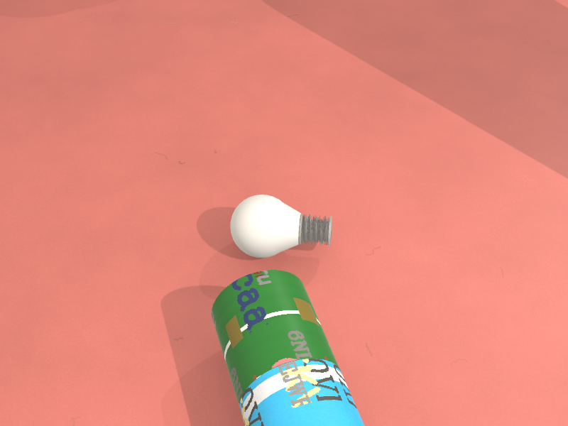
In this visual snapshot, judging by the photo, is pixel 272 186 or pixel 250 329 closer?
pixel 250 329

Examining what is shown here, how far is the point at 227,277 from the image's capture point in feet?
0.950

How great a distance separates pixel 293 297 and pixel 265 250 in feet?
0.144

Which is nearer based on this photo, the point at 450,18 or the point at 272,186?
the point at 272,186

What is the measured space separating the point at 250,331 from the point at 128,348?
0.057 metres

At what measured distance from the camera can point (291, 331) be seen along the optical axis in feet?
0.758

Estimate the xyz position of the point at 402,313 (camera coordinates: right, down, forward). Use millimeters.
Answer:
(43, 36, 277)

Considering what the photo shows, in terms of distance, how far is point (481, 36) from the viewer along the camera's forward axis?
41.0 centimetres

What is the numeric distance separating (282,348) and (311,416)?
0.024 m

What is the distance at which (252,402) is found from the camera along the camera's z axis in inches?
8.72

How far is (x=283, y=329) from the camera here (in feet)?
0.759

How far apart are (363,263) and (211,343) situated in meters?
0.067

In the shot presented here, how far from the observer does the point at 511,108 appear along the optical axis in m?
0.363

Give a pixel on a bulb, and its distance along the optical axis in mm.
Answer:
(275,226), 281 mm

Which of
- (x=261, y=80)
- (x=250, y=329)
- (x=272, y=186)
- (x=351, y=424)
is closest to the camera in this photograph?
(x=351, y=424)

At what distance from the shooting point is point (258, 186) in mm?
326

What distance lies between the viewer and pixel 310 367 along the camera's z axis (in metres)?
0.222

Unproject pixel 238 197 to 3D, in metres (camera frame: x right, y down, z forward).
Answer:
(-0.019, -0.007, 0.322)
